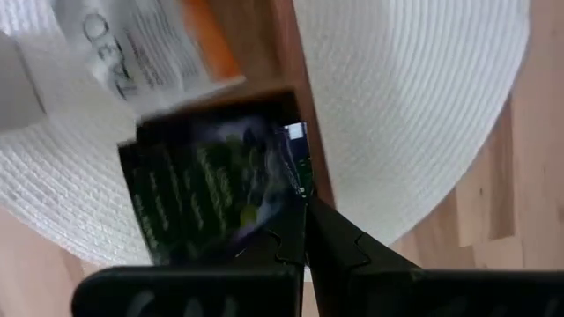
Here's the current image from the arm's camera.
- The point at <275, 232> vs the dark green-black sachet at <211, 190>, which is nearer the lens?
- The point at <275, 232>.
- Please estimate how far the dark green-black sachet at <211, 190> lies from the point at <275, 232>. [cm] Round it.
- 4 centimetres.
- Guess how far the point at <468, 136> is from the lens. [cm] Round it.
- 20 centimetres.
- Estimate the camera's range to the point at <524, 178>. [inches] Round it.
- 8 inches.
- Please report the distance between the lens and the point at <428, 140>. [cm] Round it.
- 20 centimetres.
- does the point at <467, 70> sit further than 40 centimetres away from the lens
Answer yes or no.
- No.
